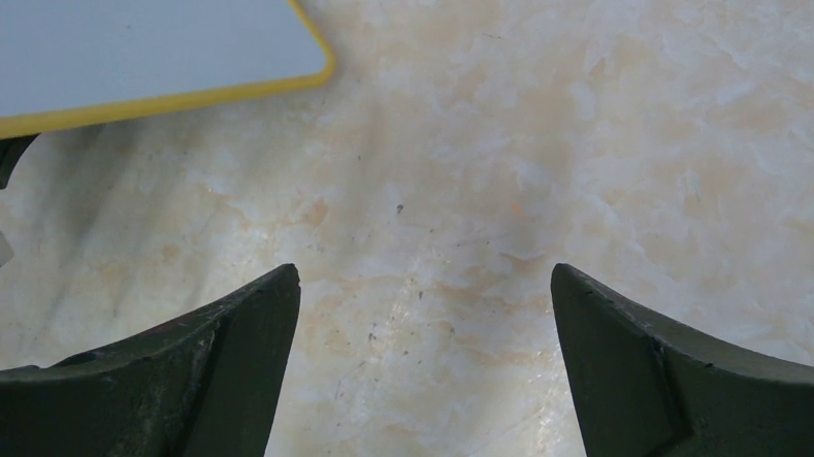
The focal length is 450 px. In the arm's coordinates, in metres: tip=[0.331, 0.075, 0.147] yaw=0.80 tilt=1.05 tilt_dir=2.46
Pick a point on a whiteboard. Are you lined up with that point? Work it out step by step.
Whiteboard: at (135, 39)
Spot straight below the gripper: (462, 283)
Offset right in the picture ≈ -0.150 m
Offset up in the picture ≈ 0.116 m
Picture right, in the arm's axes = (cos(yaw), sin(yaw)) = (cos(0.80), sin(0.80)) = (0.697, 0.717)
Picture up, in the arm's axes = (-sin(yaw), cos(yaw)) = (-0.717, 0.697)
Move = offset right × picture right + offset up × picture up = -0.150 × (0.697, 0.717) + 0.116 × (-0.717, 0.697) = (-0.188, -0.027) m
Goal = tip + move = (0.331, 0.075) + (-0.188, -0.027) = (0.143, 0.048) m
Length of the move = √((-0.188)² + (-0.027)²) = 0.190 m
Lined up (within 0.02 m)? 0.190 ≥ 0.02, so no
